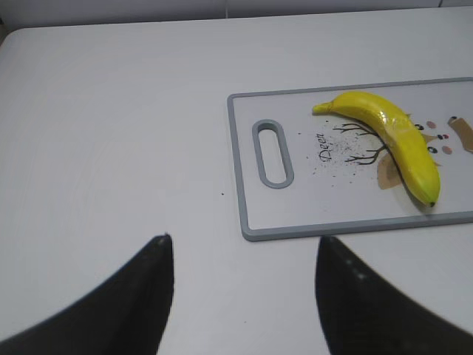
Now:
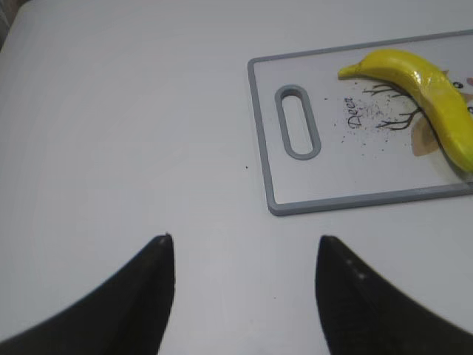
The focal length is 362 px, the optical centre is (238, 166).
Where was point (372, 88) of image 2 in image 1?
[342, 126]
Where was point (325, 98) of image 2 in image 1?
[299, 133]
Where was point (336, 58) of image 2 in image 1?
[310, 98]
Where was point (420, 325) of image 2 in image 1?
on the gripper
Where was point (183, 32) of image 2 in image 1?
[168, 66]
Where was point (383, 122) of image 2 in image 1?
[352, 157]
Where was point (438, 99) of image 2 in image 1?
[400, 137]
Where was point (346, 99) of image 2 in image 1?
[317, 135]
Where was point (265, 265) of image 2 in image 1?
[237, 289]
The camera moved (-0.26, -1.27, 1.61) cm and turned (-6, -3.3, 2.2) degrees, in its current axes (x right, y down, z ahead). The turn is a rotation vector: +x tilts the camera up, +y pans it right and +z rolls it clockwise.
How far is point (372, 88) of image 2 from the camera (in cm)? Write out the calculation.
Match in image 1: (342, 126)
Lens distortion: small
Corrected for the turn = (342, 126) rotated by (6, 3.3, -2.2) degrees = (365, 81)
Parallax in x = 365 − 372 = -7 px, too small to triangulate
Depth ≈ 43.9 cm
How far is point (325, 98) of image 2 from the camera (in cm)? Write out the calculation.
Match in image 1: (299, 133)
Lens distortion: small
Corrected for the turn = (299, 133) rotated by (6, 3.3, -2.2) degrees = (320, 91)
Parallax in y = 91 − 98 = -7 px, too small to triangulate
Depth ≈ 43.8 cm
